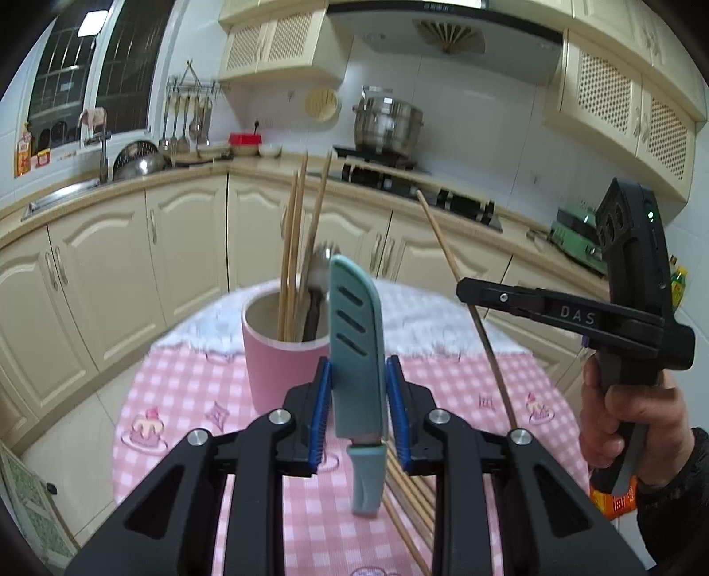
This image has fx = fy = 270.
Estimate the distance from the camera to the surface at <451, 160>. Answer in centimetres.
Answer:
Somewhere near 117.6 centimeters.
Estimate the distance from the camera to the surface at <127, 265>. Answer in centimetres.
Answer:
Somewhere near 77.9 centimeters.
Estimate the distance from the camera to the surface at <366, 75>. Answer in centimetres.
Answer:
Somewhere near 112.4 centimeters.
Estimate the distance from the camera to the surface at <341, 375>. Answer in centimetres.
Answer:
Somewhere near 11.3 centimeters.
Estimate the distance from the camera to the surface at <274, 273>. Answer in centimetres.
Answer:
Somewhere near 119.9 centimeters.
Estimate the distance from the camera to the surface at <368, 167>. Answer in centimetres.
Answer:
Somewhere near 94.0 centimeters.
Give the depth of the surface at <215, 174> relative to the camera. Answer in centimetres.
Answer:
It's 101.4 centimeters away.
